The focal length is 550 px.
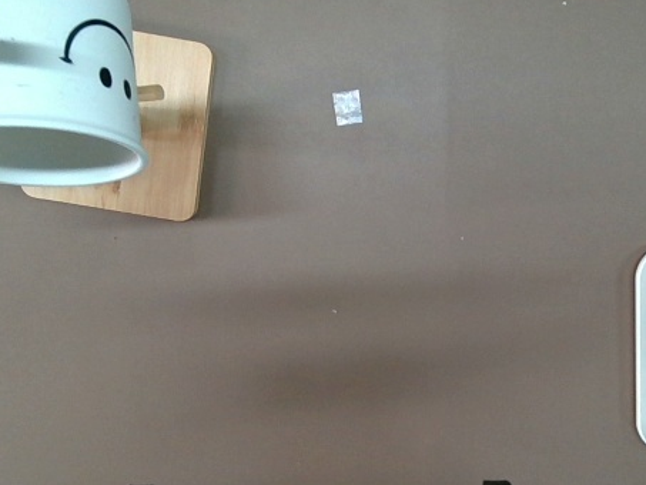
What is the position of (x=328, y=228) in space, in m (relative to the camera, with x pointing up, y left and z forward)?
(0.012, -0.006, 0.530)

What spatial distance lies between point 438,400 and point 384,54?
0.34m

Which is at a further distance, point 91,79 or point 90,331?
point 90,331

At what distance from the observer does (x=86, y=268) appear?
54.4 cm

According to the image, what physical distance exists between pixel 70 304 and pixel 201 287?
130mm

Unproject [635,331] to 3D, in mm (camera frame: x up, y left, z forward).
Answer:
(-88, -312, 526)

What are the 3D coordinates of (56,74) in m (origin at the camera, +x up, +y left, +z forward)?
(0.069, 0.111, 0.243)

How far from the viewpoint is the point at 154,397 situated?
553 millimetres

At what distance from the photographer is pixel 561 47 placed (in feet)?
1.66

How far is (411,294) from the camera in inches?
20.99

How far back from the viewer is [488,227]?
20.62 inches

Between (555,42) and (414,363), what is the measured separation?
0.33m

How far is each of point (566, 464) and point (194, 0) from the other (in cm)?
57.8

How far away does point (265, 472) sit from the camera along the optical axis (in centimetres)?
55.7

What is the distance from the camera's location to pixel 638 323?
52.2 cm

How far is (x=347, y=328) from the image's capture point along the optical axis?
0.54m

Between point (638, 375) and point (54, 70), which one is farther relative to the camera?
point (638, 375)

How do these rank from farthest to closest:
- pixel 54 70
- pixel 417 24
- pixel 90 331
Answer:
1. pixel 90 331
2. pixel 417 24
3. pixel 54 70

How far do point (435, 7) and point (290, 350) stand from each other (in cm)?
34.6

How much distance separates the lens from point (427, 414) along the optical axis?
544mm

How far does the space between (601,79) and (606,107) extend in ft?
0.09

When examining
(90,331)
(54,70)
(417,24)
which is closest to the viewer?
(54,70)

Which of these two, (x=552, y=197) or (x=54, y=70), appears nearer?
(x=54, y=70)
